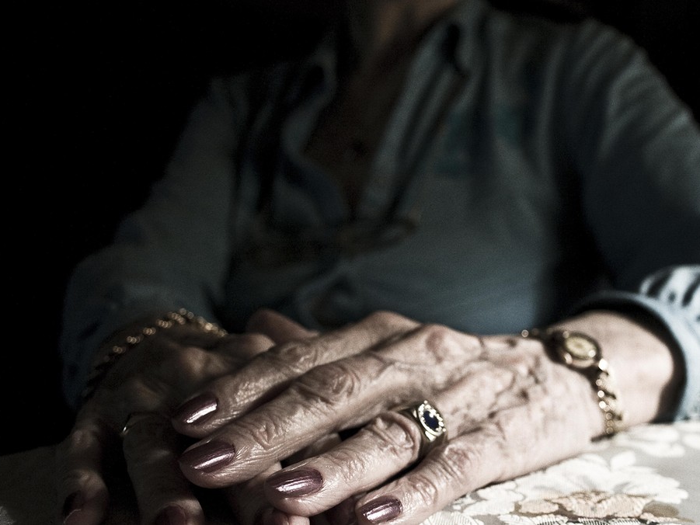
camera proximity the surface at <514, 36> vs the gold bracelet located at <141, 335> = The gold bracelet located at <141, 335>
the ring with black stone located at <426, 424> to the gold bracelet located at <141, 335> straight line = 0.18 m
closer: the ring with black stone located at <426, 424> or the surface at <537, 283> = The ring with black stone located at <426, 424>
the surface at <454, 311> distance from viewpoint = 0.57 m
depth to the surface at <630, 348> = 0.40 m
